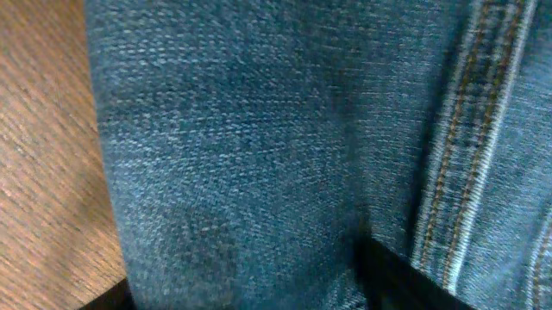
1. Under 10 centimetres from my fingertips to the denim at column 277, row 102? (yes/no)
Yes.
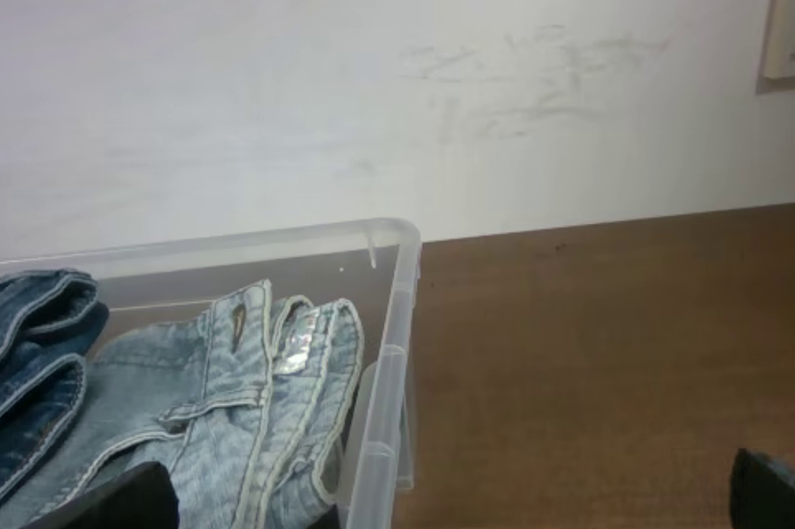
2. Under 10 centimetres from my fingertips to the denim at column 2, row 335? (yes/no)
No.
